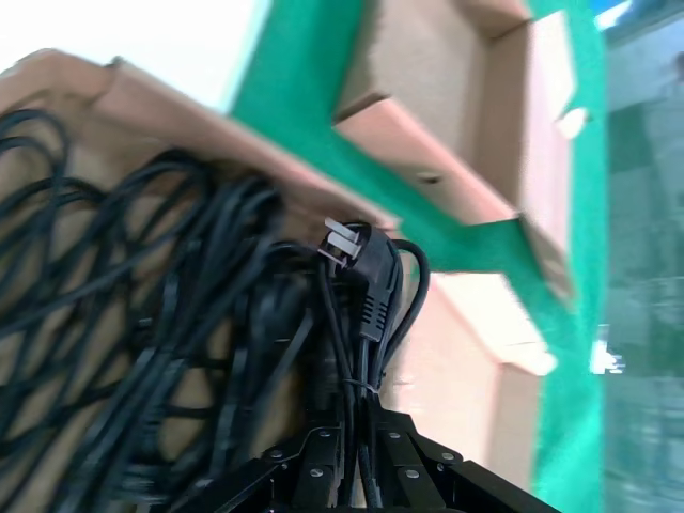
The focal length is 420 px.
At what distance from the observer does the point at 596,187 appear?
2.085 feet

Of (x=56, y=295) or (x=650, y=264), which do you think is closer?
(x=56, y=295)

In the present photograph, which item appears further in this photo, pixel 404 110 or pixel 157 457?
pixel 404 110

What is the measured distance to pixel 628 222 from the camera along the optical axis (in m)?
2.836

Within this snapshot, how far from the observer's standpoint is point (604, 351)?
557mm

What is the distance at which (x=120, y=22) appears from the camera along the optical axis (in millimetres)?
227

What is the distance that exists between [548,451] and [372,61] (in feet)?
1.352

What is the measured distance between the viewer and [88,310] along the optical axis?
7.44 inches

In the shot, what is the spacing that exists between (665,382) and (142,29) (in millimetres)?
3481

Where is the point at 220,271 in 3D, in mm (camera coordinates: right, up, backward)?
(-60, -6, -203)

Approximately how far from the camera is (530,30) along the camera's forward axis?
44.1cm

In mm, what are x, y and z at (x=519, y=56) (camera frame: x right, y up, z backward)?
(184, 213, -435)

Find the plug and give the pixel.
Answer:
(358, 268)

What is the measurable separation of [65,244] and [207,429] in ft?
0.364

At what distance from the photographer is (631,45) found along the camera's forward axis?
11.514 feet

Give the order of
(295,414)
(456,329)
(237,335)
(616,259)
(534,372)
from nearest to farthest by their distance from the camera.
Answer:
(237,335) < (295,414) < (456,329) < (534,372) < (616,259)

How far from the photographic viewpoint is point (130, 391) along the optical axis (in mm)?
177

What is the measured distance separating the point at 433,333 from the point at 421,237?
88mm
